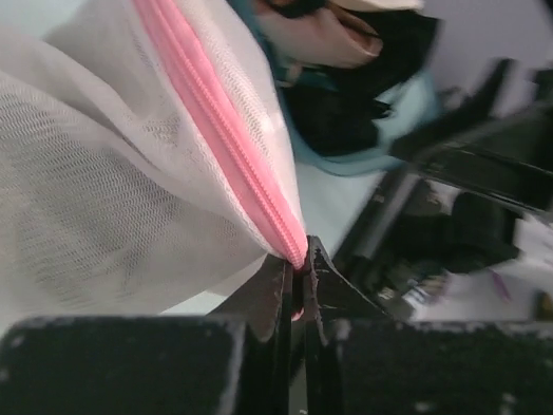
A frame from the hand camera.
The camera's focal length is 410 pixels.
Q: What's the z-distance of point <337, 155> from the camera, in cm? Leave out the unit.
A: 43.1
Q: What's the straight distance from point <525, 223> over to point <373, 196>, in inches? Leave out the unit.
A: 7.0
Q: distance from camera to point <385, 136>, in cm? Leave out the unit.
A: 52.0
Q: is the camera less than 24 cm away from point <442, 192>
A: No
